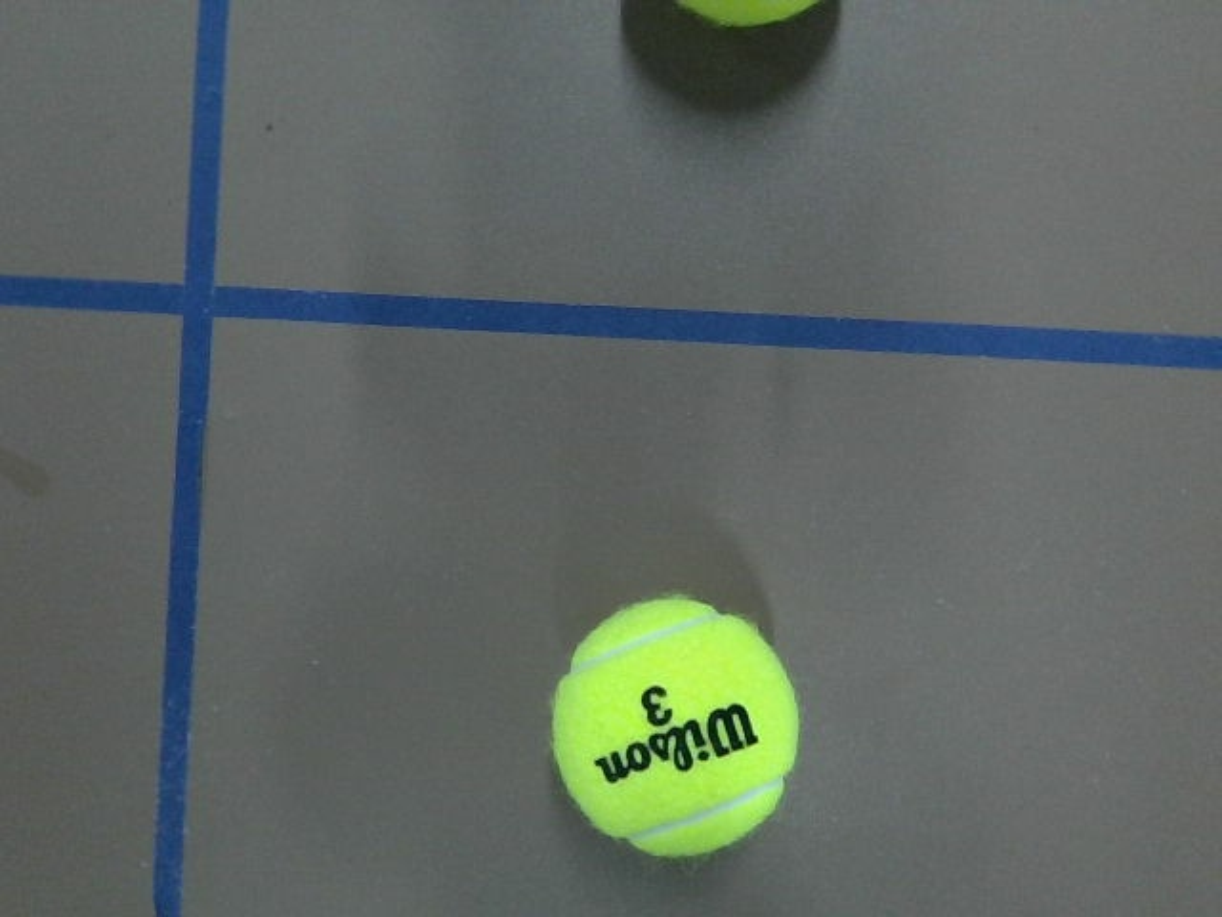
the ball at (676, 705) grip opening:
6.1 centimeters.
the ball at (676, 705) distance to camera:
21.3 centimeters.
